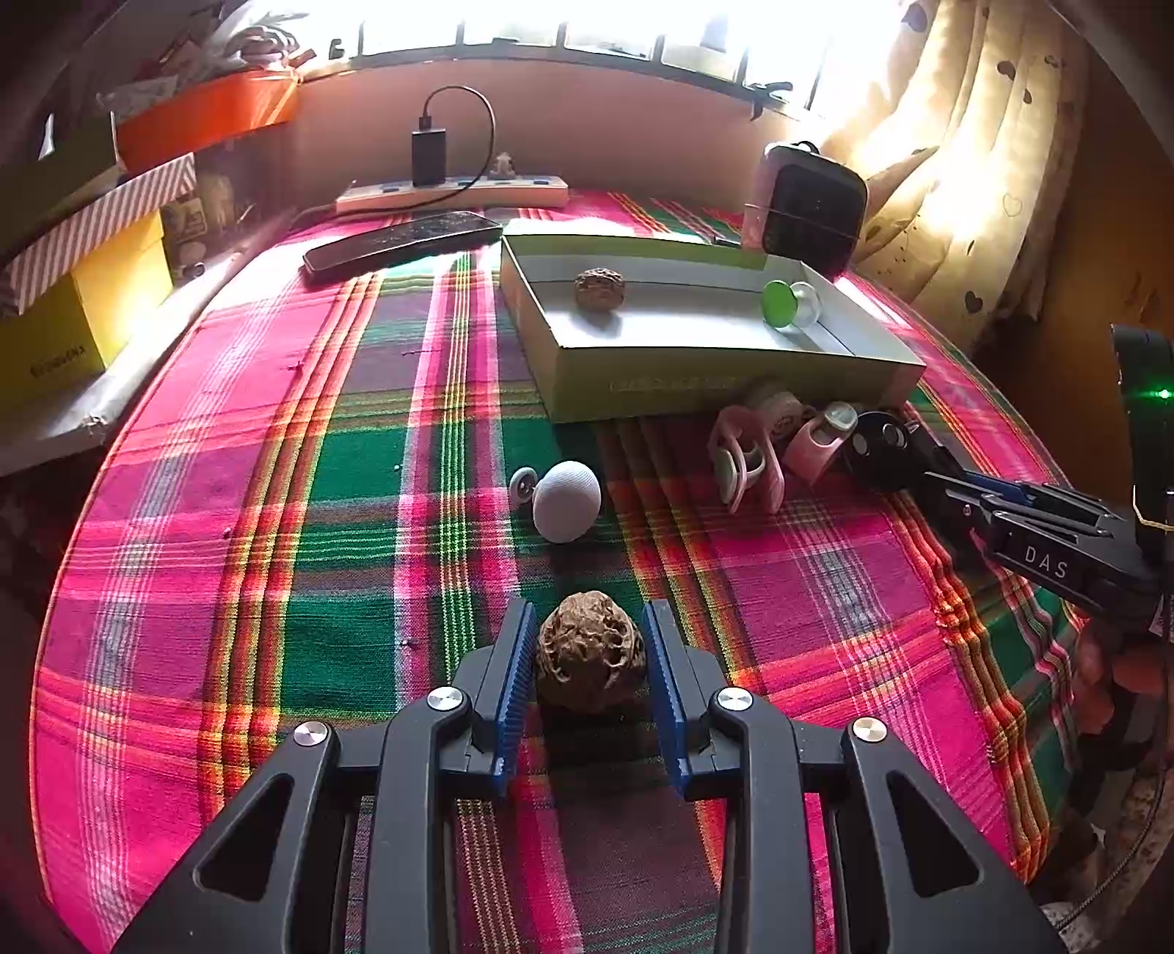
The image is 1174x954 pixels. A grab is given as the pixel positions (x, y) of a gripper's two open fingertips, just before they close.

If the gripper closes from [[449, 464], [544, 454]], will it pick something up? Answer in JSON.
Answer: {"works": false, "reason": "misses"}

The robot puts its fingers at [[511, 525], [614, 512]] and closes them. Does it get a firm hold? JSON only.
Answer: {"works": true}

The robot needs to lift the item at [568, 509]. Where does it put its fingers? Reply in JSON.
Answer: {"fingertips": [[502, 509], [627, 528]]}

